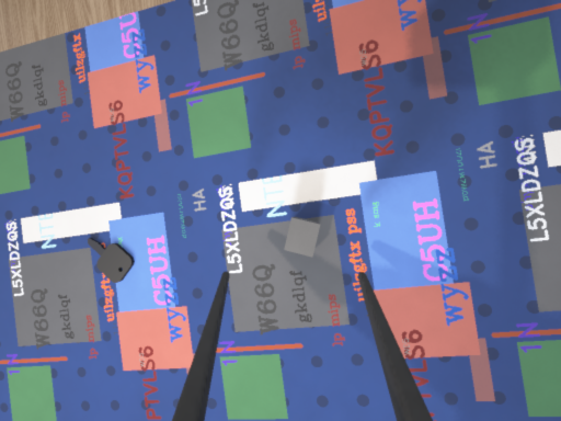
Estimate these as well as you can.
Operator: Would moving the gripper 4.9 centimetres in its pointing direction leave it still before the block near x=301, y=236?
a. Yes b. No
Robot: b. No
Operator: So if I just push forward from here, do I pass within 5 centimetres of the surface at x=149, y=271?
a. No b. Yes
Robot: a. No
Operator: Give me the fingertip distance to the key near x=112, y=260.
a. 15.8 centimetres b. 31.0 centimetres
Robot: a. 15.8 centimetres
